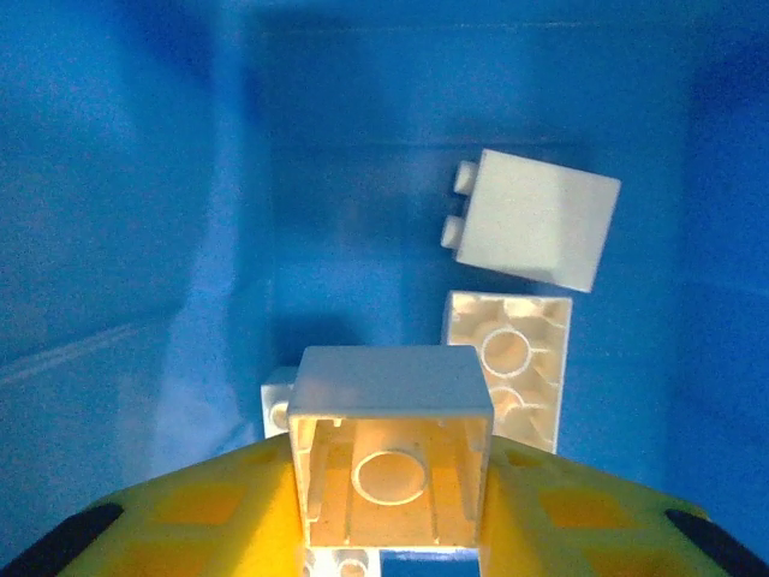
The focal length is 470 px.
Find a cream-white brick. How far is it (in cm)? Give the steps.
Location: (391, 445)
Edges: (390, 348), (390, 547)
Apparent size = 547 − 348 = 199 px
True size ≈ 3.7 cm
Depth = focal length × true size ÷ apparent size = 470 × 3.7 ÷ 199 = 8.7 cm
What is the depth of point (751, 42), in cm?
12.0
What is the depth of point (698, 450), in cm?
13.8
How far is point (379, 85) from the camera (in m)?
0.138
